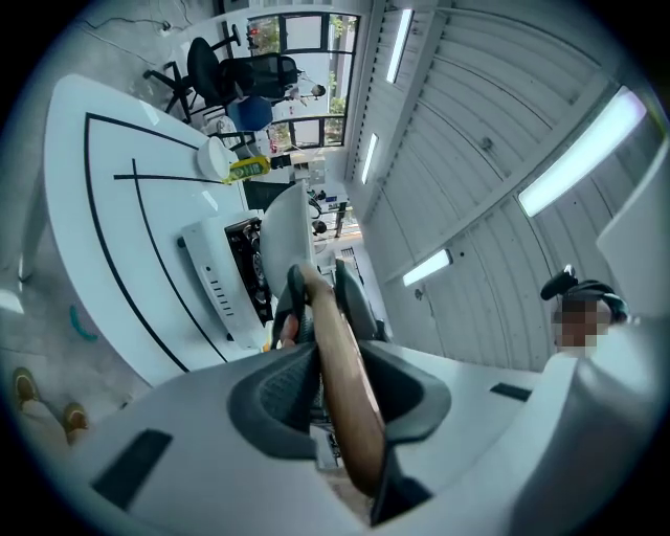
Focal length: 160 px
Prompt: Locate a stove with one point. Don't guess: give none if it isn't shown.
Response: (225, 283)

